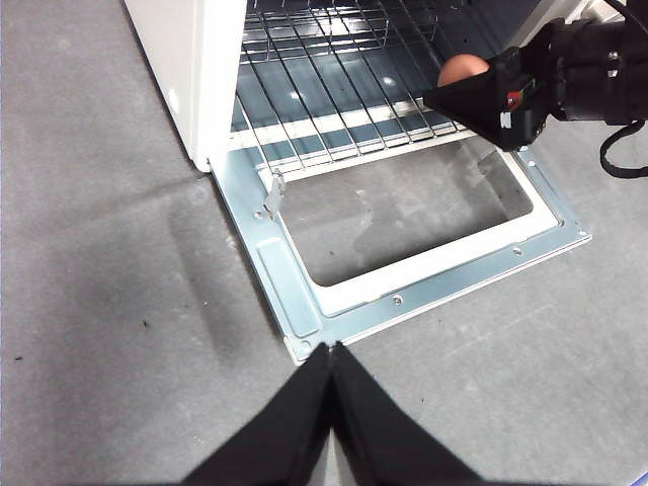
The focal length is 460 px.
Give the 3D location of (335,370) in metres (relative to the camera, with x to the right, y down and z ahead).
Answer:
(0.001, 0.028, 0.103)

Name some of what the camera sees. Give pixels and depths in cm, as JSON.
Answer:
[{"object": "rack", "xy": [335, 71], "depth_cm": 44.9}, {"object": "grey worktop", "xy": [100, 254], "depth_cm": 32.5}]

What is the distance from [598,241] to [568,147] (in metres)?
0.121

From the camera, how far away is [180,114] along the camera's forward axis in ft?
1.098

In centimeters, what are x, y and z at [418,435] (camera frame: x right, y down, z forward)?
(1.4, 3.1, 7.5)

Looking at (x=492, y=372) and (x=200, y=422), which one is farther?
(x=492, y=372)

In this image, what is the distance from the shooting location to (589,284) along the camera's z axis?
443mm

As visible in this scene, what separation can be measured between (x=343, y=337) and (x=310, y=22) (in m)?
0.330

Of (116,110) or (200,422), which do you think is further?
(116,110)

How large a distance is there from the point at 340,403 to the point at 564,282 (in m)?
0.401

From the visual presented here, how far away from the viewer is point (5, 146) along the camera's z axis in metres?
0.343

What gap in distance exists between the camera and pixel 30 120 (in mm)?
357

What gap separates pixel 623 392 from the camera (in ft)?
1.303

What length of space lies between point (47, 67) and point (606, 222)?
55.3 centimetres

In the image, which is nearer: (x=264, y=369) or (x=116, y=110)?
(x=264, y=369)

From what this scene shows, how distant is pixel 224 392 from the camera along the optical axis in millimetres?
307

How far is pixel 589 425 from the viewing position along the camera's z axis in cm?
37.4

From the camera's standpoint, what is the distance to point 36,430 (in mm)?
268
